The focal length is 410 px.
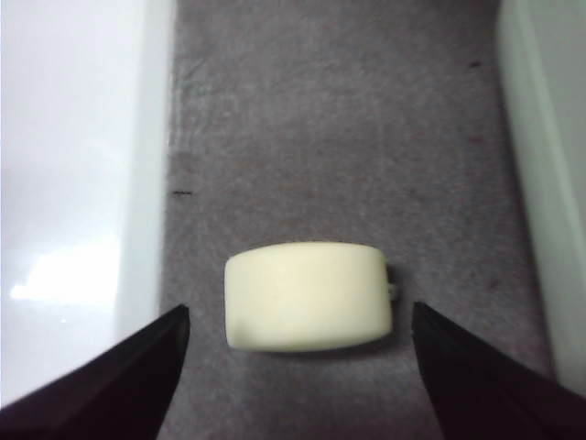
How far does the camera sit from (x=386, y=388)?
164 millimetres

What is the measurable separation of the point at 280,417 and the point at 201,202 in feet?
0.31

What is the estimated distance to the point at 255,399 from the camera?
16.4 centimetres

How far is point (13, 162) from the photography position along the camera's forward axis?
19.3 cm

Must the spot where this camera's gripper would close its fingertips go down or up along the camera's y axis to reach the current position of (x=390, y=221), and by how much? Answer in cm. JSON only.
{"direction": "up", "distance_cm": 2.8}

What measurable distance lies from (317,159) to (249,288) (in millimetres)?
74

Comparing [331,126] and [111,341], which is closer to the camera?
[111,341]

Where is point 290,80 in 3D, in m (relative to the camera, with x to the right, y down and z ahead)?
(-0.005, -0.068, 0.203)

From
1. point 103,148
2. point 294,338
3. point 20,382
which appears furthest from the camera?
point 103,148

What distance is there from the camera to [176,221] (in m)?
0.18

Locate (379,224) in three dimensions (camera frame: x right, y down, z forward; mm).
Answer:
(35, 2, 183)

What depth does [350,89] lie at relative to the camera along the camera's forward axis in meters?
0.20

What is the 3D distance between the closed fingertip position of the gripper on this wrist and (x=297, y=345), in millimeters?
20

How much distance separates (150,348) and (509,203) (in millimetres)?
159

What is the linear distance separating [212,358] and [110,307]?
0.05 metres

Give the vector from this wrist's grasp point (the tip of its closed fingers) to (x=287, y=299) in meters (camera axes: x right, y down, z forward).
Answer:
(-0.005, -0.002, 0.017)

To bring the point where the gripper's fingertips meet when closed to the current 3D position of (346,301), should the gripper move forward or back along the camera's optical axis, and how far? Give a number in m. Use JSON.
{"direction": "forward", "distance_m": 0.019}

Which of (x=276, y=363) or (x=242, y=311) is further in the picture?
(x=276, y=363)

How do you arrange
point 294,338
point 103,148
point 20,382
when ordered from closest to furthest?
point 294,338 → point 20,382 → point 103,148

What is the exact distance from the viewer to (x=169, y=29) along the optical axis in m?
0.21

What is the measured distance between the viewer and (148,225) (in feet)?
0.60

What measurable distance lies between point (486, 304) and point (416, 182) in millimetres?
60

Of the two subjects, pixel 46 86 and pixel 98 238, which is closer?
pixel 98 238

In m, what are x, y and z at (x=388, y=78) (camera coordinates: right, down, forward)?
(0.043, -0.069, 0.202)

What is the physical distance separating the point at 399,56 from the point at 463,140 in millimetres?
53

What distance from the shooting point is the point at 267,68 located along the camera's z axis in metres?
0.20

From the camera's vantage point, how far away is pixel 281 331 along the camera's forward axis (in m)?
0.14
